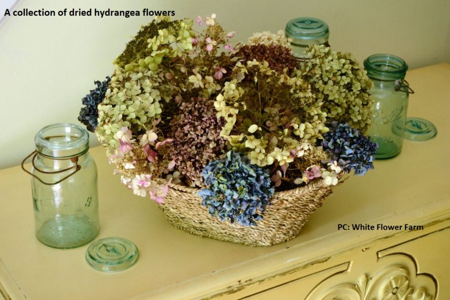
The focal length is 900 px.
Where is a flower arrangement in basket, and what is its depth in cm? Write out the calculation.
Position in the image: (231, 128)
Edge pixels: (83, 101), (373, 151)
Span in pixels = √((373 − 83)² + (151 − 101)²) = 294 px
Physical span ≈ 40.1 cm
Depth = focal length × physical span ÷ span in pixels = 900 × 40.1 ÷ 294 = 122.8 cm
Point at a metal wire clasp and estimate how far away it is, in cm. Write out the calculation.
Position in the image: (73, 167)
Edge pixels: (22, 167), (80, 168)
Span in pixels = √((80 − 22)² + (168 − 167)²) = 58 px
Physical span ≈ 8.2 cm
Depth = focal length × physical span ÷ span in pixels = 900 × 8.2 ÷ 58 = 127.2 cm
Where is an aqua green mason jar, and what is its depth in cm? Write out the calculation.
Position in the image: (64, 187)
Edge pixels: (59, 123), (68, 247)
Span in pixels = √((68 − 59)² + (247 − 123)²) = 124 px
Physical span ≈ 18.0 cm
Depth = focal length × physical span ÷ span in pixels = 900 × 18.0 ÷ 124 = 130.6 cm
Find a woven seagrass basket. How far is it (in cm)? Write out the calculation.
Position in the image: (266, 229)
Edge pixels: (166, 217), (321, 204)
Span in pixels = √((321 − 166)² + (217 − 204)²) = 156 px
Physical span ≈ 22.1 cm
Depth = focal length × physical span ÷ span in pixels = 900 × 22.1 ÷ 156 = 127.5 cm
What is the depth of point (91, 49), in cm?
149.3
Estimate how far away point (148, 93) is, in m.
1.209
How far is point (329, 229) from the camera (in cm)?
133.9
